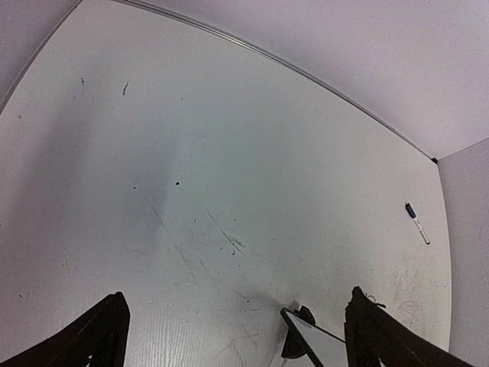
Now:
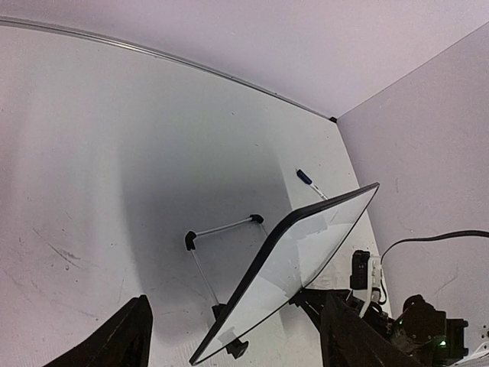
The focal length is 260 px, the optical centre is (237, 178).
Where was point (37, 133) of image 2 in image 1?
[215, 129]
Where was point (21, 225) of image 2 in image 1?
[198, 209]
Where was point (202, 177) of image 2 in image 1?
[341, 196]
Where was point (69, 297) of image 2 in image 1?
[230, 278]
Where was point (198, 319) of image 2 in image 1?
[321, 314]
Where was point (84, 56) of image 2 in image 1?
[251, 67]
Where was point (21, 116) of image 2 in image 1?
[200, 110]
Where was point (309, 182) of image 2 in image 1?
[414, 216]
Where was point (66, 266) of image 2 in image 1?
[233, 251]
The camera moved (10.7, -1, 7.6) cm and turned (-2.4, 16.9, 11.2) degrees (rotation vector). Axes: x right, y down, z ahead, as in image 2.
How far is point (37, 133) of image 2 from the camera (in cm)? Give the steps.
Same point in image 1: (215, 129)
Lens distortion: too large to triangulate
Estimated depth ≈ 26.1 cm
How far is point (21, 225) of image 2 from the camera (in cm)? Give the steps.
Same point in image 1: (198, 209)
Lens distortion: too large to triangulate
Estimated depth ≈ 21.5 cm
